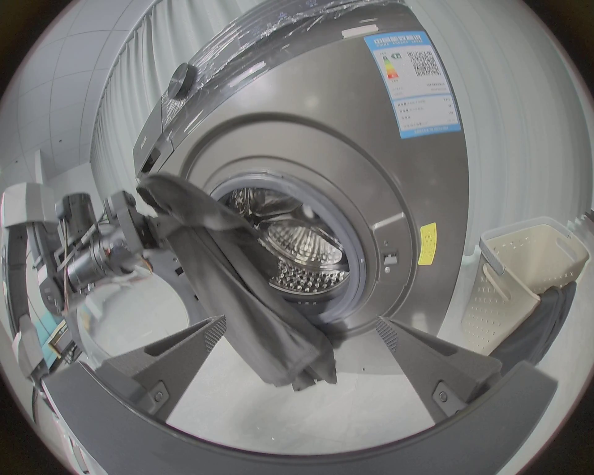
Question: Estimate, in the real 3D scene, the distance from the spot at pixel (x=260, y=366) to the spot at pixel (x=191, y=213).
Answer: About 25 centimetres.

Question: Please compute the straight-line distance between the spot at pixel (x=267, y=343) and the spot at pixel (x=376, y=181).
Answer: Just about 26 centimetres.

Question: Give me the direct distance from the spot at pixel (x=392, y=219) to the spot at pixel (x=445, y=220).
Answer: Just about 6 centimetres.

